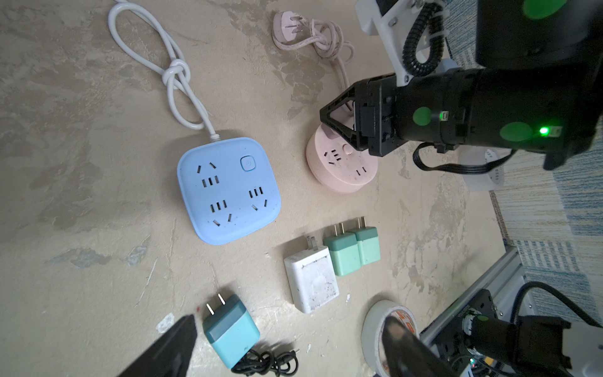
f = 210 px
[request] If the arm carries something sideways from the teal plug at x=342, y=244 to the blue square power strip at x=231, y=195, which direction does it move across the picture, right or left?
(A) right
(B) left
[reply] B
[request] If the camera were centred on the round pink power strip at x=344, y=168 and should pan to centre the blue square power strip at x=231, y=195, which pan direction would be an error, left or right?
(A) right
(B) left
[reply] A
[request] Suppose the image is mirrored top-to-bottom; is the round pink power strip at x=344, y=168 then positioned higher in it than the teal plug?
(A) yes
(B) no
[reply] B
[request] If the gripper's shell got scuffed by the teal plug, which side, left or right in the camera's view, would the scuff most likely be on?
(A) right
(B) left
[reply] A
